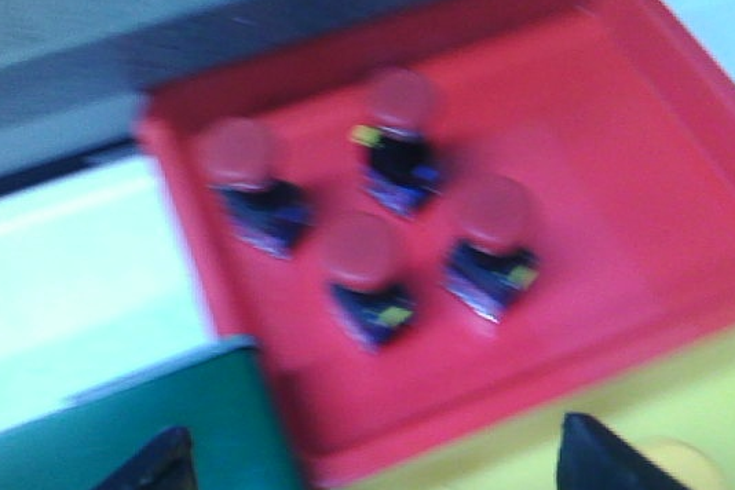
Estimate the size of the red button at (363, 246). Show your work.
Actual size ≈ 3.7 cm
Opposite edges: (363, 214), (363, 292)
Apparent size = 292 - 214 = 78 px
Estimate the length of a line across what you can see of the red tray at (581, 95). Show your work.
Actual size ≈ 31.5 cm
Opposite edges: (207, 305), (734, 88)
Apparent size = √((734 - 207)² + (305 - 88)²) = 570 px
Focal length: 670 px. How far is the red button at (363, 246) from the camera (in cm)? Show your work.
Distance from the camera = focal length · actual size / apparent size = 670 · 3.7 / 78 = 31.8 cm
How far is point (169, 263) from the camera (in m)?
0.390
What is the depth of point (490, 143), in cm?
41.8
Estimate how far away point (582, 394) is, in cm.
33.2
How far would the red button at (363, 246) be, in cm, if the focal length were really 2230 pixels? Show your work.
Distance from the camera = focal length · actual size / apparent size = 2230 · 3.7 / 78 = 105.8 cm
